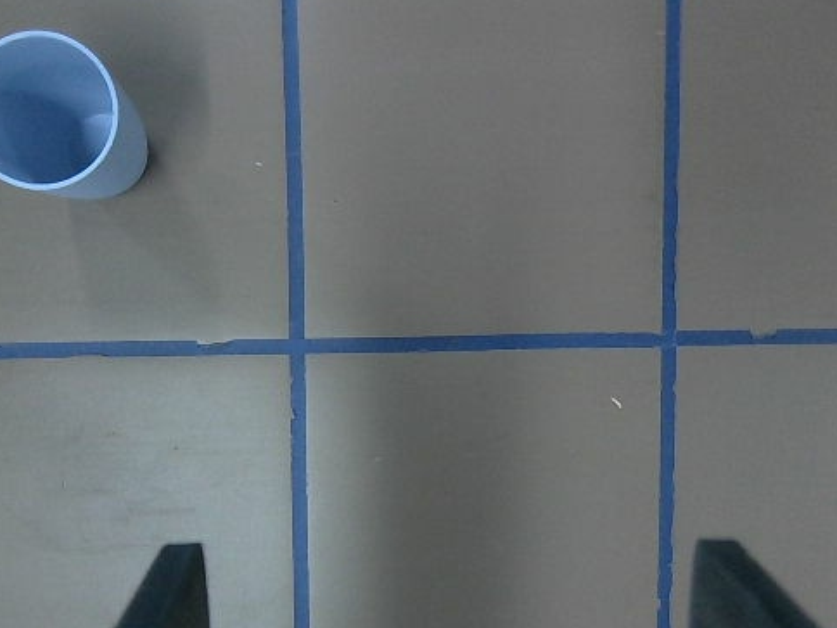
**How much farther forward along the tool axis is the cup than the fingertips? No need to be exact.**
Approximately 349 millimetres.

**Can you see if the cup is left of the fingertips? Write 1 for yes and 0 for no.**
1

